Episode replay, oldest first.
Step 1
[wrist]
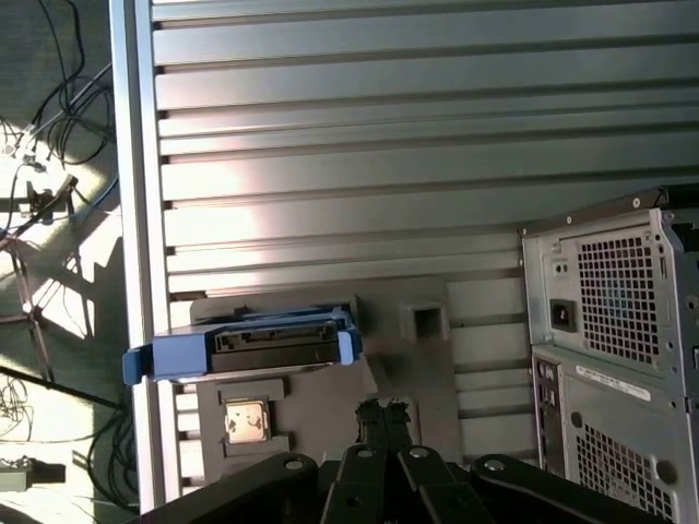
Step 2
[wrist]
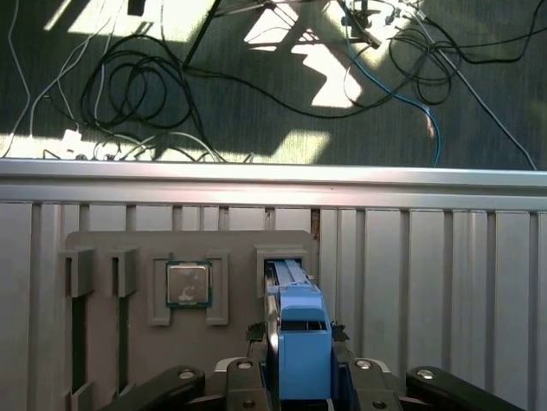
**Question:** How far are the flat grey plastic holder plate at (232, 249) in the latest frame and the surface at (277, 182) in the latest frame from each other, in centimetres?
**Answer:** roughly 6.9 centimetres

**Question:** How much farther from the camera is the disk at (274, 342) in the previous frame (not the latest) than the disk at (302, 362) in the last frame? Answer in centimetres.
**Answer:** 8.8 centimetres

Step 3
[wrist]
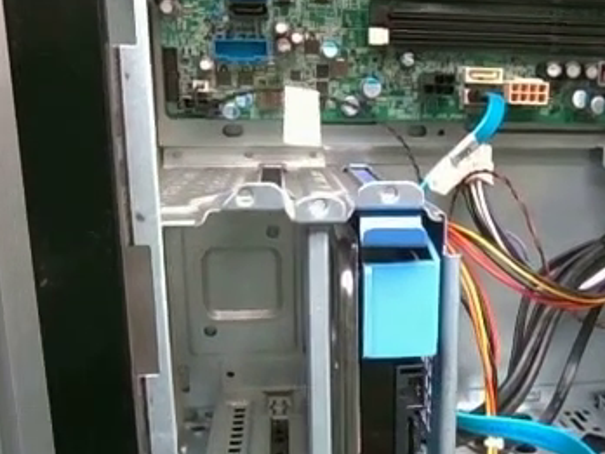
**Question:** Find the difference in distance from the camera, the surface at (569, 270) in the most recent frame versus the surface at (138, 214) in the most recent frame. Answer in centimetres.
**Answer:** roughly 12.1 centimetres

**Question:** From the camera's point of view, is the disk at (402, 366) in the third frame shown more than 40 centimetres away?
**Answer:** no

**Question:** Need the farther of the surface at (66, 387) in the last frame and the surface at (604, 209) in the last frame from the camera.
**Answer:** the surface at (604, 209) in the last frame

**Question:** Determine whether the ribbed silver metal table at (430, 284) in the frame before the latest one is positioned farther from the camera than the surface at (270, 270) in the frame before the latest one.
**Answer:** yes

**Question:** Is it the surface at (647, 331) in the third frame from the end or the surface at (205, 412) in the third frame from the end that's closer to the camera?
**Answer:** the surface at (647, 331) in the third frame from the end

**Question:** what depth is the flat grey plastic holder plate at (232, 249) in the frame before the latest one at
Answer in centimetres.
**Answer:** roughly 28.3 centimetres

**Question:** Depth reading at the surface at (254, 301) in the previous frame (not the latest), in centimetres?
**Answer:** roughly 28.3 centimetres

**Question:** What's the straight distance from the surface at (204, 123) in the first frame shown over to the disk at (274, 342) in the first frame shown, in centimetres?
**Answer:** roughly 24.1 centimetres

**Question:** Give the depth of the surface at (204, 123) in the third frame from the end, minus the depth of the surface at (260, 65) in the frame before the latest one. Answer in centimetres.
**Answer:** -75.8 centimetres

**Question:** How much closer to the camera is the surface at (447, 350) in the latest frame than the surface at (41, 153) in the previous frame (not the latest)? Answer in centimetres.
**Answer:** 91.0 centimetres

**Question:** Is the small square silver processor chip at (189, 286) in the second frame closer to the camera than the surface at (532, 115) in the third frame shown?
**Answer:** yes

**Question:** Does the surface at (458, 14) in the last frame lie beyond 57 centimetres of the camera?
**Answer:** no

